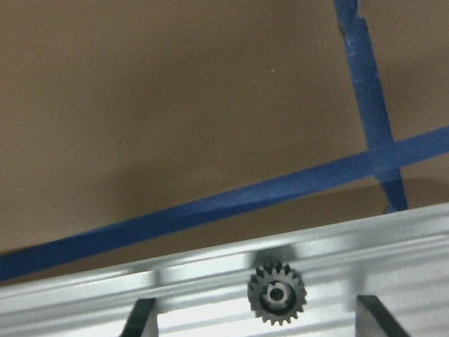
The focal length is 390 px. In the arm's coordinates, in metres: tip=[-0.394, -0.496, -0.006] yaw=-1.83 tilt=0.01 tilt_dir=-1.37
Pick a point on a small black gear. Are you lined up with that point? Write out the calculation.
Small black gear: at (277, 293)
Where the gripper would land: (254, 311)
Error right in the picture: about 0.008 m
Error up in the picture: about 0.013 m
Picture right, in the arm's axes = (cos(yaw), sin(yaw)) = (cos(-1.83), sin(-1.83)) = (-0.256, -0.967)
Picture up, in the arm's axes = (-sin(yaw), cos(yaw)) = (0.967, -0.256)
Move = error right * picture right + error up * picture up = 0.008 * (-0.256, -0.967) + 0.013 * (0.967, -0.256) = (0.011, -0.011) m
Goal = tip + move = (-0.394, -0.496) + (0.011, -0.011) = (-0.383, -0.507) m
Length of the move = sqrt(0.011^2 + (-0.011)^2) = 0.016 m
Lined up (within 0.02 m)? 0.016 < 0.02, so yes
